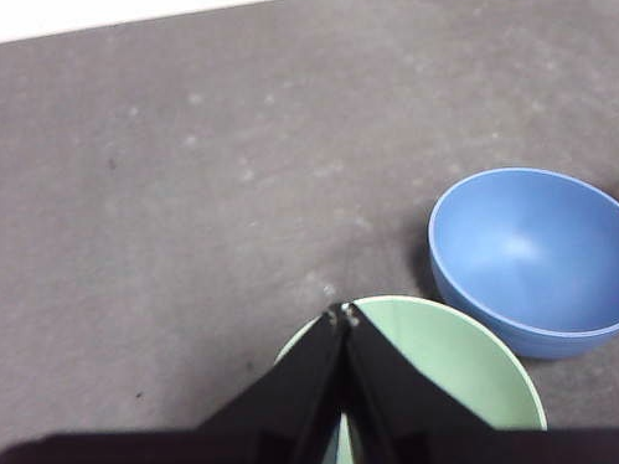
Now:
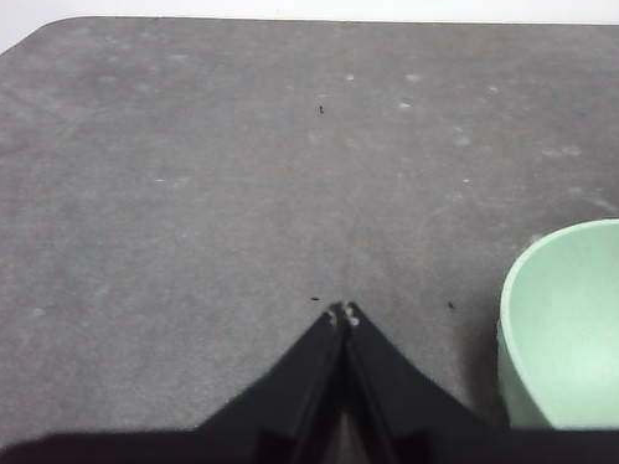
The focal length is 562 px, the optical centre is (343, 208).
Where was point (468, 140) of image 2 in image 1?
[252, 173]
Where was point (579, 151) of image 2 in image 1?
[343, 165]
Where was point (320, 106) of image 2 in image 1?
[110, 159]
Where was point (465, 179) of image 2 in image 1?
[252, 222]
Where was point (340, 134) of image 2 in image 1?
[135, 194]
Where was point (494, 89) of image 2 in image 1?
[270, 100]
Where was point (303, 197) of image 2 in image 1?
[112, 284]
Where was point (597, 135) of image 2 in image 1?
[356, 142]
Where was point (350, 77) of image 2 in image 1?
[134, 110]
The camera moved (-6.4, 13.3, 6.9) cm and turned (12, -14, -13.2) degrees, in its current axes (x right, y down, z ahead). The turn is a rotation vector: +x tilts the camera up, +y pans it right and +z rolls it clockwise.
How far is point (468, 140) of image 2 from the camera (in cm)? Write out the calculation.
Same point in image 1: (252, 173)
Lens distortion: small
Without the rotation = (252, 173) rotated by (-12, 14, 13.2) degrees = (386, 287)
Parallax in y = 287 - 140 = 147 px
Pixels from centre = 287 - 208 = 79 px
Depth = (focal length * move down - pixels from centre * move ahead) / parallax = (562 * 13.3 - 79 * 6.9) / 147 = (7474.6 - 545.1) / 147 = 6929.5 / 147 = 47.1 cm
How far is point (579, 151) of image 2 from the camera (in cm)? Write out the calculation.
Same point in image 1: (343, 165)
Lens distortion: small
Without the rotation = (343, 165) rotated by (-12, 14, 13.2) degrees = (479, 301)
Parallax in y = 301 - 151 = 150 px
Pixels from centre = 301 - 208 = 93 px
Depth = (focal length * move down - pixels from centre * move ahead) / parallax = (562 * 13.3 - 93 * 6.9) / 150 = (7474.6 - 641.7) / 150 = 6832.9 / 150 = 45.6 cm
